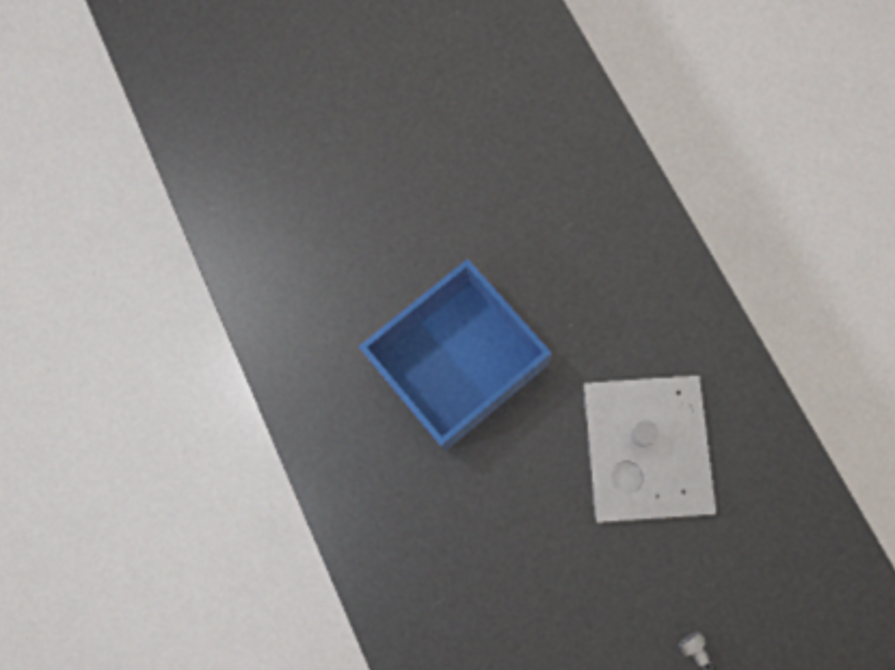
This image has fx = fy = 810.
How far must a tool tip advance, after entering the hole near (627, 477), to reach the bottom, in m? 0.011 m
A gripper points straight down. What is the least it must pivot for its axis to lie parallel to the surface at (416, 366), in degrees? 90 deg
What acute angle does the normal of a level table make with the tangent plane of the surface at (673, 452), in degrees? 90 deg
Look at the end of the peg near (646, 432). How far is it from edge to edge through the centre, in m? 0.029 m
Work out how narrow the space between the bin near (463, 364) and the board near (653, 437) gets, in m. 0.050 m
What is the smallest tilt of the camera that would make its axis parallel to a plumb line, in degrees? 15 deg
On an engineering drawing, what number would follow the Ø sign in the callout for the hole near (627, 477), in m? 0.039 m
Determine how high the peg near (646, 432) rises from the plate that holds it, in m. 0.031 m
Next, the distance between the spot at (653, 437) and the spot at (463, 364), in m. 0.252 m
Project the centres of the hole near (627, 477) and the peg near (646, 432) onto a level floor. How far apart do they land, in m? 0.054 m
